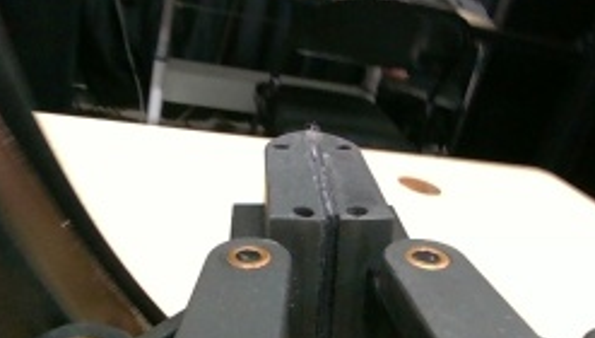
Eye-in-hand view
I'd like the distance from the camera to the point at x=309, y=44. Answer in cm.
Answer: 121.7 cm.
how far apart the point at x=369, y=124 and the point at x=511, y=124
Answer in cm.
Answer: 38.7 cm.
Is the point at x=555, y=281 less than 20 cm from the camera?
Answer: No.
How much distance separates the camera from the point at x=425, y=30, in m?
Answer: 1.252 m.
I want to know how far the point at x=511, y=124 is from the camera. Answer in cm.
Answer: 146.2 cm.
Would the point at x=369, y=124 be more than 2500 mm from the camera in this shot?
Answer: No.
